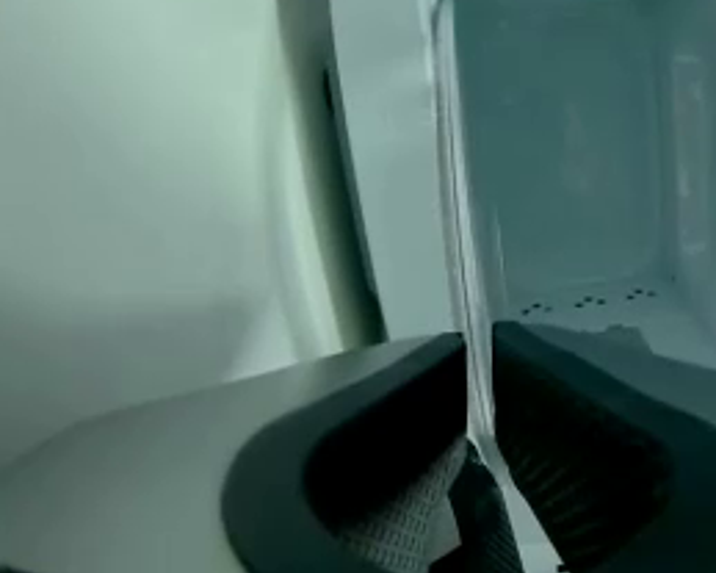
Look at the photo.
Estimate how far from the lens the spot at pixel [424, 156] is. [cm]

11.6cm from the camera.

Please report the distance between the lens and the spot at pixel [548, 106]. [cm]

Close to 31.2cm.

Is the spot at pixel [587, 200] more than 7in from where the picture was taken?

yes

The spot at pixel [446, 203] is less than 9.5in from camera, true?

yes

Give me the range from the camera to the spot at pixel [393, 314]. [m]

That's 0.144m.

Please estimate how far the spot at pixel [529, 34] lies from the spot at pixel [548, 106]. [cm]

Roughly 6.8cm in a straight line.

